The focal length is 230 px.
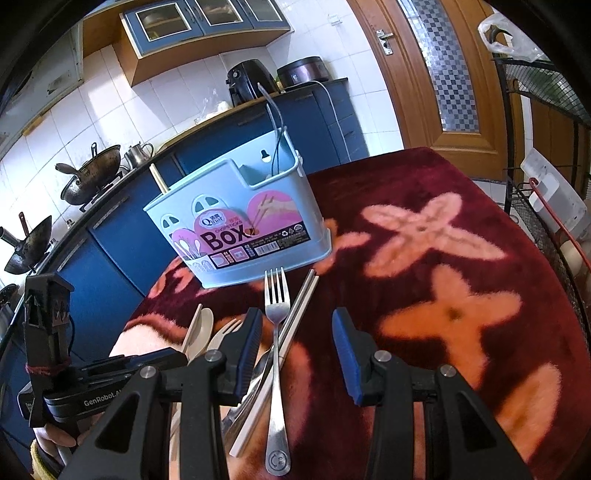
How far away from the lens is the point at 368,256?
0.220m

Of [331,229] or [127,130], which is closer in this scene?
[331,229]

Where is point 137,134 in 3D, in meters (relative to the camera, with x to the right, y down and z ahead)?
(-0.846, -0.646, 0.852)

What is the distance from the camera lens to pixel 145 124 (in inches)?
34.08

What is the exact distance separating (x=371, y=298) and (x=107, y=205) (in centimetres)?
75.3

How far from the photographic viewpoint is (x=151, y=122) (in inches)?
34.84

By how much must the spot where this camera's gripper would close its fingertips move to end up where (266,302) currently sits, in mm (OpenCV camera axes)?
(-29, 7, 79)

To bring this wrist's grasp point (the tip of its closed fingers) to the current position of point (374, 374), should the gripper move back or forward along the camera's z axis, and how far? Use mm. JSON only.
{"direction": "back", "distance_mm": 57}

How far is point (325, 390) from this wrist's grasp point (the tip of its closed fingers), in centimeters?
5.6

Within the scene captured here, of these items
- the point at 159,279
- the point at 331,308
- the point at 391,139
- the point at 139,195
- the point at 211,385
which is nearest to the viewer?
the point at 211,385

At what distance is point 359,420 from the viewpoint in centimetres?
10.6

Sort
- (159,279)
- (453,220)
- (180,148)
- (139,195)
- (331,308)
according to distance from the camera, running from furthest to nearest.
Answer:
(180,148) > (139,195) > (159,279) > (453,220) > (331,308)

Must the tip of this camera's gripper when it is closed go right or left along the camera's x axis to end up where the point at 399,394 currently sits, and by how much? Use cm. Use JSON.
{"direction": "right", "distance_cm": 3.2}

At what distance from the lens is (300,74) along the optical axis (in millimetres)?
1060

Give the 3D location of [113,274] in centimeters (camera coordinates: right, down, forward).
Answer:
(-59.3, 5.9, 55.7)

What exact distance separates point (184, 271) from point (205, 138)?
57.6 centimetres

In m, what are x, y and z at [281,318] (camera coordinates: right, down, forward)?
(-0.013, 0.054, 0.193)

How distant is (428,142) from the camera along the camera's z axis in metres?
1.129

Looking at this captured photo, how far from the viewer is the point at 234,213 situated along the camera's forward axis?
210 millimetres

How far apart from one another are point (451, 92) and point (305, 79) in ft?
2.918

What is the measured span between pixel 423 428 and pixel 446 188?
28.5cm

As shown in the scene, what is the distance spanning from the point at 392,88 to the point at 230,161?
140.6 cm

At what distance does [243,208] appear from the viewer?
0.213 metres

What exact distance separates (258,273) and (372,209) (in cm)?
16.8

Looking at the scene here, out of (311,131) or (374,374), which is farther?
(311,131)

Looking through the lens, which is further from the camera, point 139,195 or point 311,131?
point 311,131

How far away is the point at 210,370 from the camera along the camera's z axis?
0.227 feet
